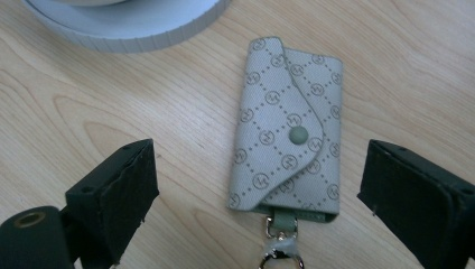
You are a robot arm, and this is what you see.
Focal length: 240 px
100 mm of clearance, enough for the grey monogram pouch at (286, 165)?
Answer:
Yes
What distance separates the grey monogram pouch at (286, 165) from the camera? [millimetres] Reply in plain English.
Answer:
Along the camera's viewing axis, the grey monogram pouch at (286, 165) is 129 mm out.
